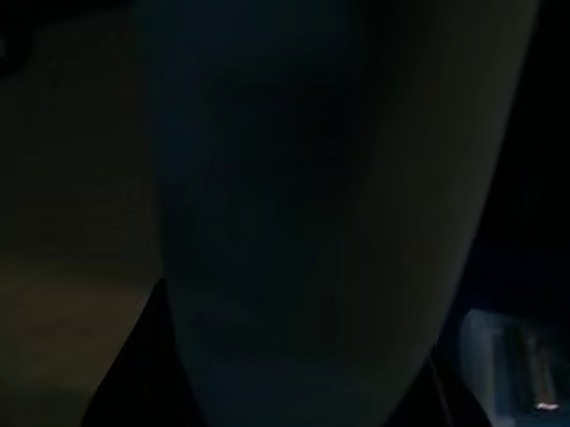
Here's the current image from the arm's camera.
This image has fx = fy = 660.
What distance separates point (x=56, y=252) from the camera in meters? Answer: 0.879 meters
Is point (x=371, y=94) or is point (x=49, y=302) the farther one from the camera? Answer: point (x=49, y=302)
Where along the depth axis is point (x=70, y=254), counting from the camera in meters? Answer: 0.880 meters
